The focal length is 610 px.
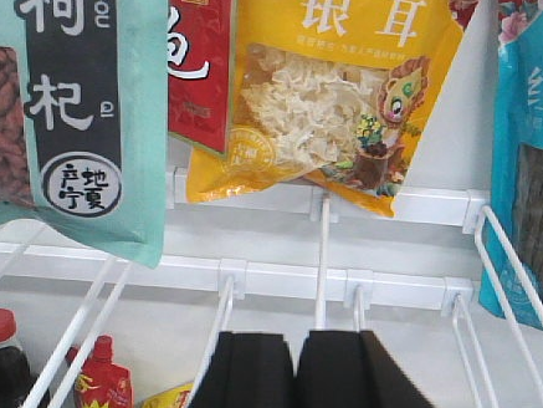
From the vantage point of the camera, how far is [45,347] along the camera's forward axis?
68.1 cm

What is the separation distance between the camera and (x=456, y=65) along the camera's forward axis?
49.2 cm

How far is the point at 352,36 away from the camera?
0.417 meters

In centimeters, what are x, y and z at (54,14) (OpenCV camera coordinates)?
(-7.6, -6.6, 21.8)

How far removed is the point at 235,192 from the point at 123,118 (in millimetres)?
245

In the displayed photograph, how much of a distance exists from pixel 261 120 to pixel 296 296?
0.215 m

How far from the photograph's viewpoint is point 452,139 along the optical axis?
0.525 metres

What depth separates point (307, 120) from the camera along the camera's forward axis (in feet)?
1.464

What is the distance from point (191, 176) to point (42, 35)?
0.252 metres

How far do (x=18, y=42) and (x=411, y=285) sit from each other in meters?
0.439

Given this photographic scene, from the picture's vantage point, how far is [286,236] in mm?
587

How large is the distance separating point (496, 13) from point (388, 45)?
11.0 centimetres

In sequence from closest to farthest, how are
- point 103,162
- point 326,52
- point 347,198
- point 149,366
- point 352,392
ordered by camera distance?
point 352,392, point 103,162, point 326,52, point 347,198, point 149,366

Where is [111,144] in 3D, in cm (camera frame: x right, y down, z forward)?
(-6.3, -2.3, 24.3)

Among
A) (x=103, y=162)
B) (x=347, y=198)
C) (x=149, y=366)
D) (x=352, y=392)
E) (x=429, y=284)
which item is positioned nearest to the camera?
(x=352, y=392)

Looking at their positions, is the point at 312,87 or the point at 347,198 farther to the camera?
the point at 347,198

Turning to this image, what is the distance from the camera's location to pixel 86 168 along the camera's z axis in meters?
0.246

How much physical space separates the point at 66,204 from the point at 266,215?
0.334m

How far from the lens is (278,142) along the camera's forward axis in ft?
1.471

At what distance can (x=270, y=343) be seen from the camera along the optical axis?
0.102 metres

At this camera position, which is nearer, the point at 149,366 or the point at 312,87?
the point at 312,87

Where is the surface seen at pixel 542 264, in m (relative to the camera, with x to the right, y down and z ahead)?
(0.219, 0.049, 0.490)

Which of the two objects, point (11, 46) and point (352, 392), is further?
point (11, 46)
